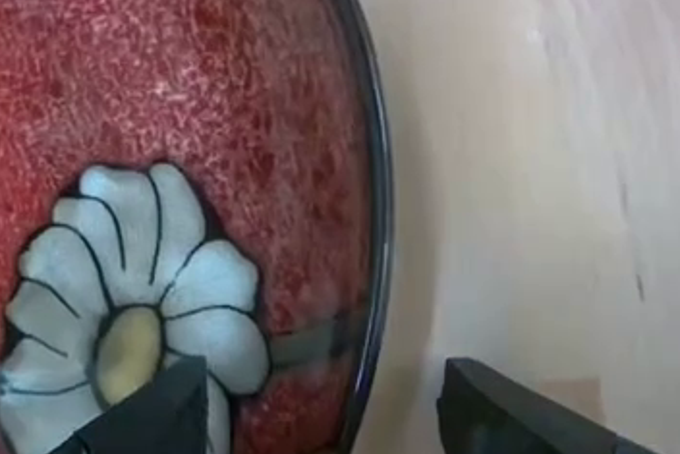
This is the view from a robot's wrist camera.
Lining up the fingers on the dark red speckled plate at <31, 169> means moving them six centimetres to the left and three centimetres up.
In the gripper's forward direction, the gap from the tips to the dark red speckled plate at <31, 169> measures three centimetres.
